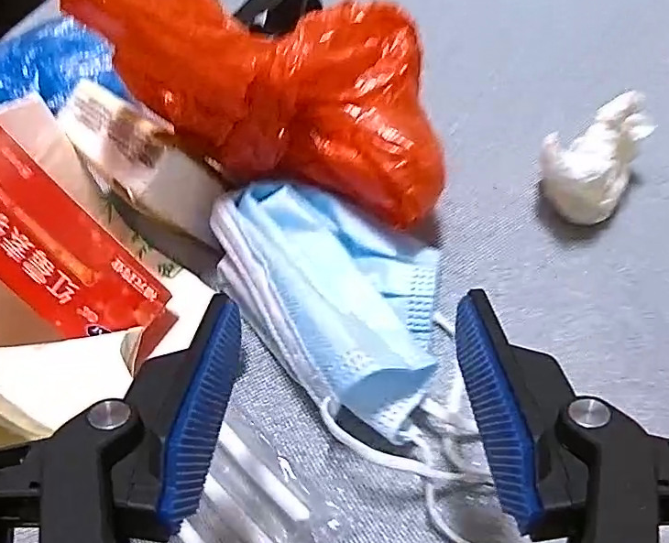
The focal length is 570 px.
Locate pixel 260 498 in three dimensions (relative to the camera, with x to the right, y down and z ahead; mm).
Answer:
(-20, 64, 148)

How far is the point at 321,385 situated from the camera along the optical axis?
0.497ft

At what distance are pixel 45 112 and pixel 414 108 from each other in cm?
13.4

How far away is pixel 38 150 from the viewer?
6.93 inches

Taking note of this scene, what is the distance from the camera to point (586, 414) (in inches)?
3.07

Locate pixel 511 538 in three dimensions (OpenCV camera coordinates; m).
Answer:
(0.047, 0.074, 0.136)

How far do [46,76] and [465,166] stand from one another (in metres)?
0.21

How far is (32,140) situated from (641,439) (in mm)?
195

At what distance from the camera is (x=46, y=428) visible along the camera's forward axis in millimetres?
115

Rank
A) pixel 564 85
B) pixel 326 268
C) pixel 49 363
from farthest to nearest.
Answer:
pixel 564 85 → pixel 326 268 → pixel 49 363

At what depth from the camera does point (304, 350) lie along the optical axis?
15.5 cm

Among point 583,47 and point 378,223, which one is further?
point 583,47

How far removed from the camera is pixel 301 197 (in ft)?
0.62

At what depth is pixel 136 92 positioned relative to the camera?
172 millimetres

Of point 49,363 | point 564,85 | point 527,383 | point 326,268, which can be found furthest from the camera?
point 564,85

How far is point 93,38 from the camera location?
0.866ft

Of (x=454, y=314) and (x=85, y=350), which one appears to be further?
(x=454, y=314)

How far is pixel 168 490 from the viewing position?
7.3cm

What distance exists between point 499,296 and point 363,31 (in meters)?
0.10

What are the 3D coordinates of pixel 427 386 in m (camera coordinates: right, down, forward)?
(0.025, 0.032, 0.152)

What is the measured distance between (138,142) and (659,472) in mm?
171

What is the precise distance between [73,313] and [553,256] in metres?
0.16

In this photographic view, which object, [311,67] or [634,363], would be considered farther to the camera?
[311,67]
